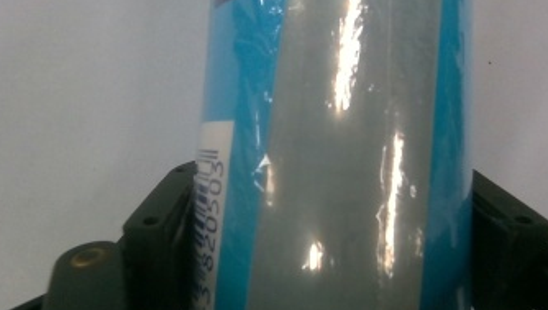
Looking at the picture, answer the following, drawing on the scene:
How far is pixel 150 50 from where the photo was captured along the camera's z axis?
0.108 metres

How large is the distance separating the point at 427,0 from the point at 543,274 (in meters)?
0.057

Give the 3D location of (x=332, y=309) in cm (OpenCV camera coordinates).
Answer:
(1.0, 2.7, 6.1)

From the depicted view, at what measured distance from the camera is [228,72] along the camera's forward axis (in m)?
0.069

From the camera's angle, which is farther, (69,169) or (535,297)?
(69,169)

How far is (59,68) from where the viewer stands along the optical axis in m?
0.105

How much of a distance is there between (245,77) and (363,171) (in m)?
0.028

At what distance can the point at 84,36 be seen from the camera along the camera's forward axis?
4.18 inches

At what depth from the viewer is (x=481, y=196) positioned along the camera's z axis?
0.252 ft

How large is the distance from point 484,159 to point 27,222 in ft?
0.467

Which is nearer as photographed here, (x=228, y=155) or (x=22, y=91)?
(x=228, y=155)

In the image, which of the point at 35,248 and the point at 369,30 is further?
the point at 35,248

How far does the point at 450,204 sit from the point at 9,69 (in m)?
0.121

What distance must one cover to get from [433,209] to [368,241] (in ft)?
0.049

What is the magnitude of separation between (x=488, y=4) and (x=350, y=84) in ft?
0.302

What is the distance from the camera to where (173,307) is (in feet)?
0.240

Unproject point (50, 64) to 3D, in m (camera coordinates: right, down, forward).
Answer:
(-0.065, -0.026, 0.105)

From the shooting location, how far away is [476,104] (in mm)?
117

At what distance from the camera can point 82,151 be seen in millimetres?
104

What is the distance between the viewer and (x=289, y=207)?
0.063m

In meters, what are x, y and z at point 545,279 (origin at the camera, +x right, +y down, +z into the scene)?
(0.052, 0.024, 0.066)
